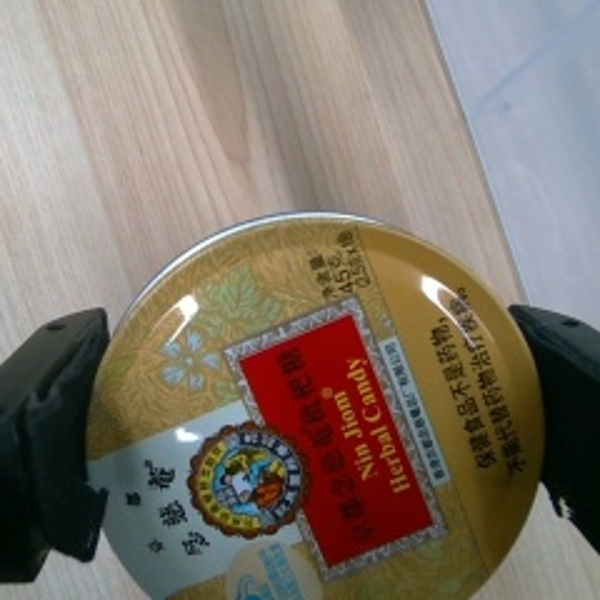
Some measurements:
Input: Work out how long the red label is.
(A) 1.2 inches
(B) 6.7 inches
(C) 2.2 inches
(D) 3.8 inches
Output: A
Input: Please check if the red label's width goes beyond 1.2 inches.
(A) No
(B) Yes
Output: A
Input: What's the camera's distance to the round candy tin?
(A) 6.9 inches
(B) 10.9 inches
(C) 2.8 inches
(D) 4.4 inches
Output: C
